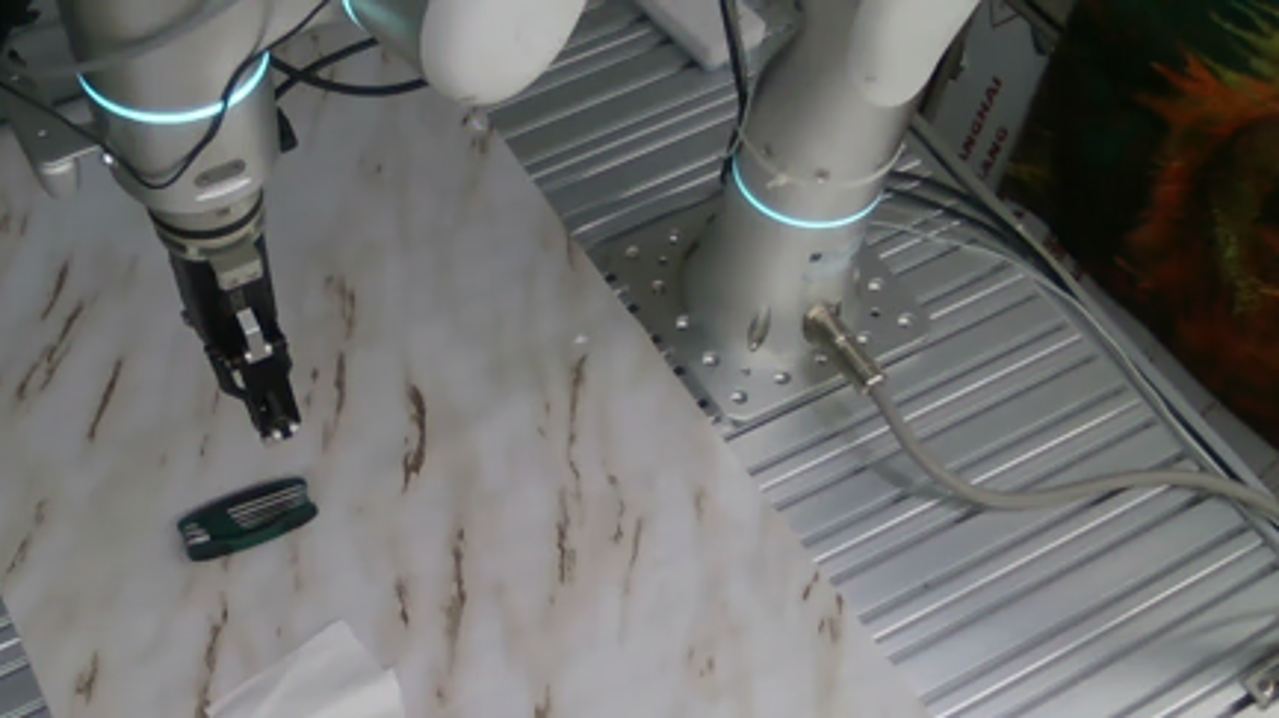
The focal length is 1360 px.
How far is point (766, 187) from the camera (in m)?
1.080
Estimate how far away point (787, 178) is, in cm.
106.0
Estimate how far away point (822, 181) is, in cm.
105.1
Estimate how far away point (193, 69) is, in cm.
67.1
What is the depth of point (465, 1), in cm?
62.0
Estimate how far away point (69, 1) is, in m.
0.646
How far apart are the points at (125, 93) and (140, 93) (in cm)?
0.8
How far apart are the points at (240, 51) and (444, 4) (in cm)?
12.0
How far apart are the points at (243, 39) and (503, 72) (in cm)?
13.4
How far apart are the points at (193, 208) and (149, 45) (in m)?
0.115
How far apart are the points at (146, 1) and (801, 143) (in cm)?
56.6
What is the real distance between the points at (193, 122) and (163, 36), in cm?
6.3
